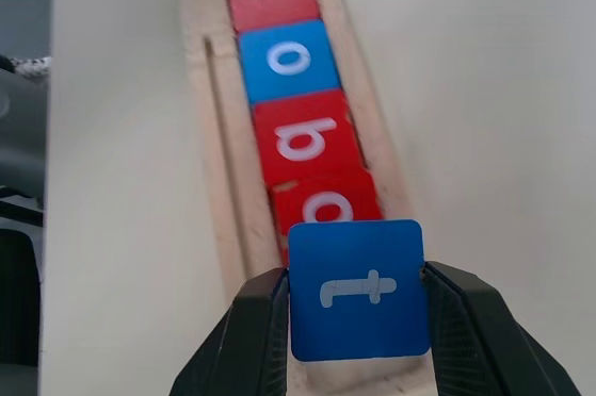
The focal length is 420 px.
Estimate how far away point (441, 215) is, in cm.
13.4
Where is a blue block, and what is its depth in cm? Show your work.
Pixel: (302, 68)
Endpoints: (243, 69), (331, 52)
Apparent span = sqrt((331 - 243)^2 + (69 - 52)^2) = 90 px
True span: about 3.1 cm
Distance = focal length * true span / apparent span = 420 * 3.1 / 90 = 14.5 cm
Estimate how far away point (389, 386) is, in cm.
11.3
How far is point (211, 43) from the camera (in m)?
0.17
